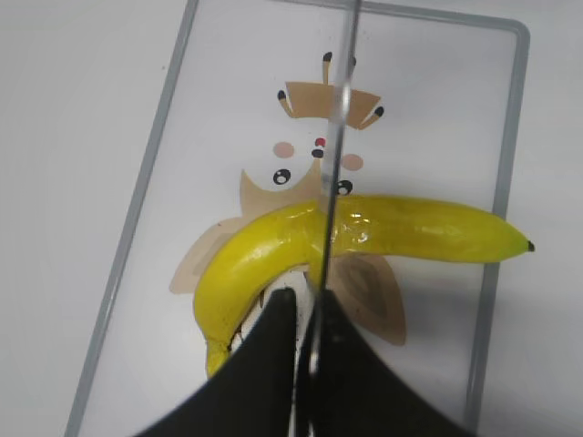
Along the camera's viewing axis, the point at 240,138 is 28.2 cm out.
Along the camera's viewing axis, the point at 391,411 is 6.7 cm out.
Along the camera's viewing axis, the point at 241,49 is 29.2 cm out.
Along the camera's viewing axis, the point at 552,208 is 26.2 cm out.
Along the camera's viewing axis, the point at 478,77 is 27.4 cm out.
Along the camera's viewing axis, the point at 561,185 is 26.3 cm out.
